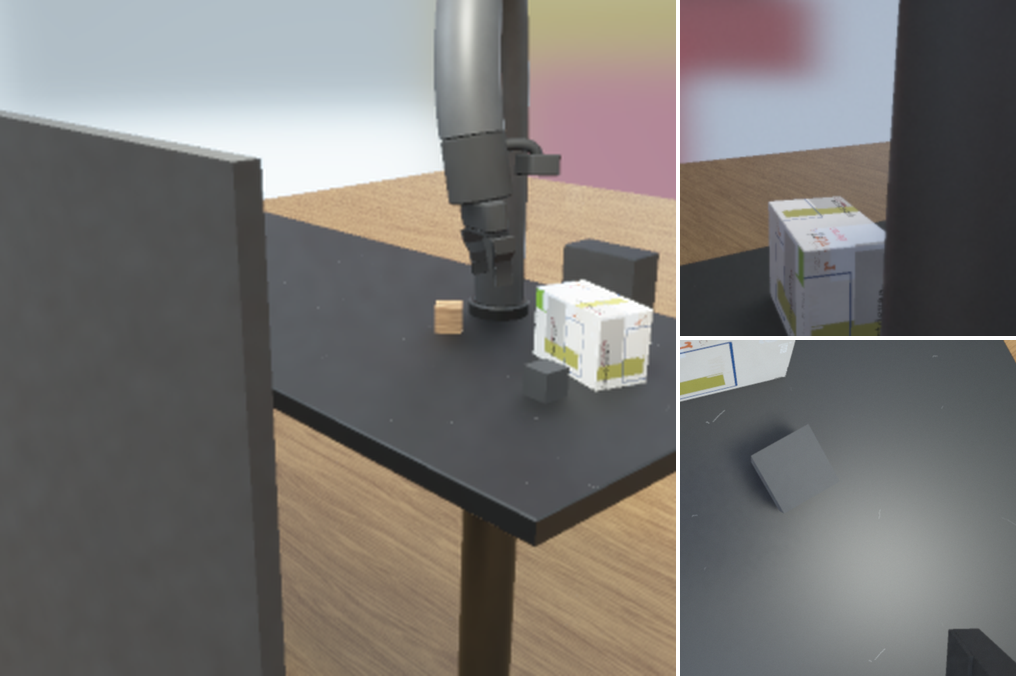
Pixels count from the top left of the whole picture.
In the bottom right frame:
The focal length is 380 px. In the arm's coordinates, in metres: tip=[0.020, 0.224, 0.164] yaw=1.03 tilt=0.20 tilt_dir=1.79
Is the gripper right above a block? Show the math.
Block: pixel (795, 469)
Where the gripper would land: (765, 570)
Gap right in the image ≈ 0.016 m
Gap up in the image ≈ 0.064 m
Image right, in the arm's axes = (cos(yaw), sin(yaw)) = (cos(1.03), sin(1.03)) = (0.515, 0.857)
Image up, in the arm's axes = (-sin(yaw), cos(yaw)) = (-0.857, 0.515)
Move = gap right × image right + gap up × image up = 0.016 × (0.515, 0.857) + 0.064 × (-0.857, 0.515) = (-0.047, 0.047) m
Goal = tip + move = (0.020, 0.224) + (-0.047, 0.047) = (-0.027, 0.271) m
Distance to move = √((-0.047)² + 0.047²) = 0.066 m
Lined up (within 0.02 m)? 0.066 ≥ 0.02, so no
